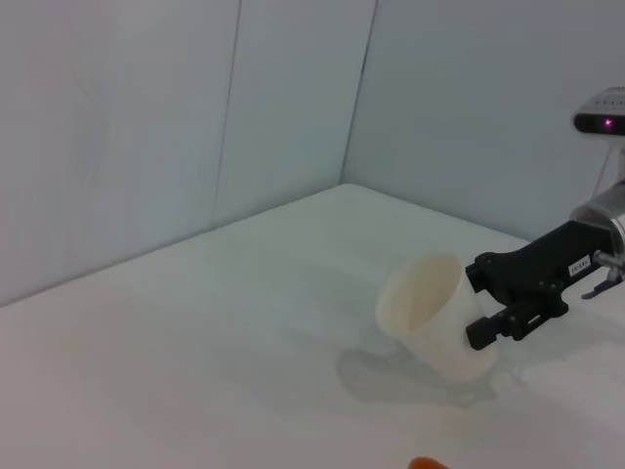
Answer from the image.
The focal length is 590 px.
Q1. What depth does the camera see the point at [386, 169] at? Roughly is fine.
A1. 978 mm.

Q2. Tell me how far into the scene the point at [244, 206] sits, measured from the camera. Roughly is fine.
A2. 759 mm.

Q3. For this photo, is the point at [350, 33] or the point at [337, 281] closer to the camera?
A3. The point at [337, 281].

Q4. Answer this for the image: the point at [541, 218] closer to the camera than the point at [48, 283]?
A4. No.

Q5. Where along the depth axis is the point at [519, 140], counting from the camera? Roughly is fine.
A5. 876 mm.

